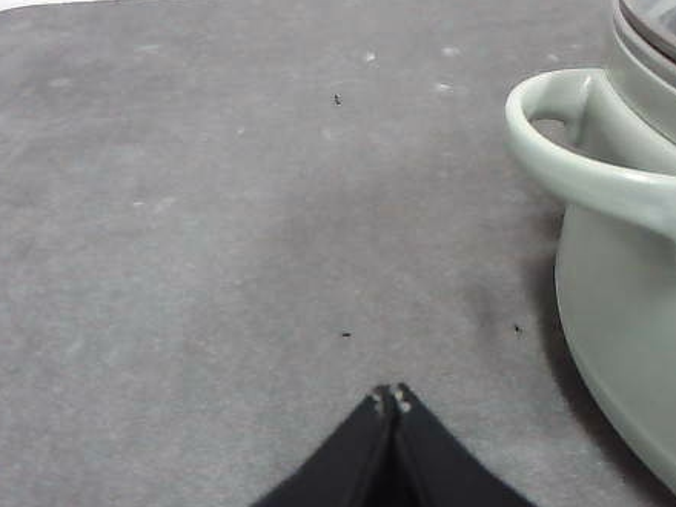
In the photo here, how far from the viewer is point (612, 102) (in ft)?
0.621

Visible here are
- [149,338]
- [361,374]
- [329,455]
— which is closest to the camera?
[329,455]

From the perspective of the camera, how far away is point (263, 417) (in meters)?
0.269

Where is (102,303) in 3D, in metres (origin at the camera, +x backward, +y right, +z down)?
(-0.334, -0.109, 0.023)

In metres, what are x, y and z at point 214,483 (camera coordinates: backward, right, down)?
(-0.247, -0.043, 0.080)

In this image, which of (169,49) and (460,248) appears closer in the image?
(460,248)

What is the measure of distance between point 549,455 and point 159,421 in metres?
0.146

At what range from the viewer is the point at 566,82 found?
205mm

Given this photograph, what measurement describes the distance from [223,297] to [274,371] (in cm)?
5.7

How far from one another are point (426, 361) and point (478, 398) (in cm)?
2.8

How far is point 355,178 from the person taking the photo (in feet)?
1.346

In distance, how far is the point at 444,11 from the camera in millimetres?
644

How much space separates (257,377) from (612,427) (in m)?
0.139

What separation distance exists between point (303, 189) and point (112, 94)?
0.702 ft

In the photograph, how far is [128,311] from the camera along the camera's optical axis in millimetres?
328

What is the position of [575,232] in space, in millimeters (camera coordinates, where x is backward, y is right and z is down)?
(-233, 81, -7)

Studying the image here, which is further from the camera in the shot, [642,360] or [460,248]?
[460,248]

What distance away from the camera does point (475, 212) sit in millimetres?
372

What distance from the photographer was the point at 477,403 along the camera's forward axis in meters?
0.265

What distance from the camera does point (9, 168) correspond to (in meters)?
0.450

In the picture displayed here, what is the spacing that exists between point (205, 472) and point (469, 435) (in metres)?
0.096

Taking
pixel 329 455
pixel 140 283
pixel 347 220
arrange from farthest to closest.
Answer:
pixel 347 220 → pixel 140 283 → pixel 329 455

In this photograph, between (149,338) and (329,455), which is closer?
(329,455)
